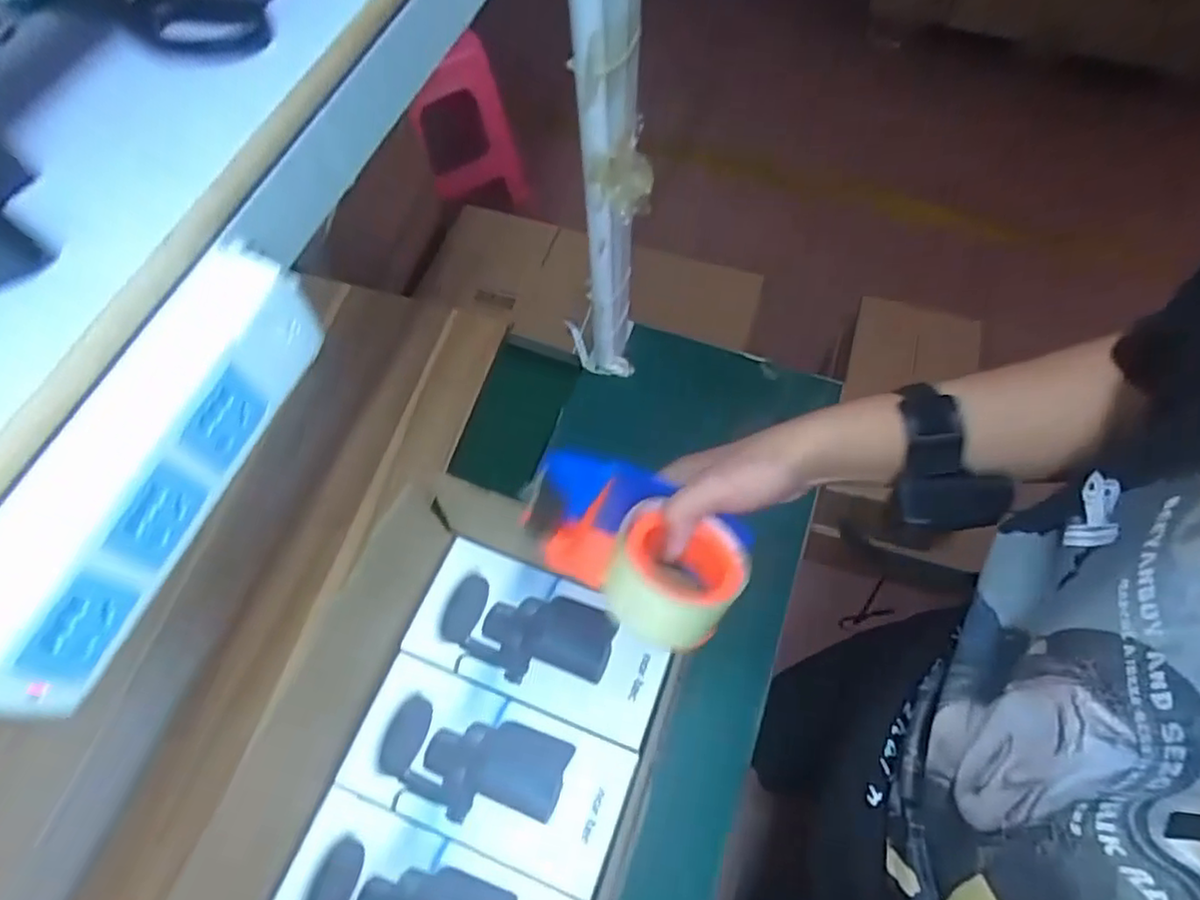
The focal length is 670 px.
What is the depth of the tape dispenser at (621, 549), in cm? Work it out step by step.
Edges: (536, 476), (740, 596)
True size ≈ 15.0 cm
Size in pixels = √((740 − 536)² + (596 − 476)²) = 237 px
Depth = focal length × true size / size in pixels = 670 × 15.0 / 237 = 42.4 cm
